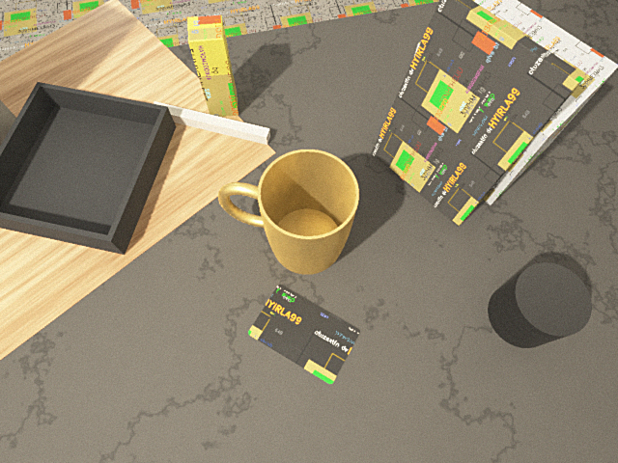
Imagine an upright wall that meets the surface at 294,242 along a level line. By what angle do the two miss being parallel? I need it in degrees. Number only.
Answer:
0
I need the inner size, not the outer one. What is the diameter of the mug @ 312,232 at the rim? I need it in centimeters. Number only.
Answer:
7.3
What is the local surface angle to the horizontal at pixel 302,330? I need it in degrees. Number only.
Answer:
0
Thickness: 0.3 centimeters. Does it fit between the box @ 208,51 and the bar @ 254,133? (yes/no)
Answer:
yes
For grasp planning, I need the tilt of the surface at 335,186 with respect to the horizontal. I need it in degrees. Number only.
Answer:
88
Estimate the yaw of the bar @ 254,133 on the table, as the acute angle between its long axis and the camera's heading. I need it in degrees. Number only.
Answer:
77
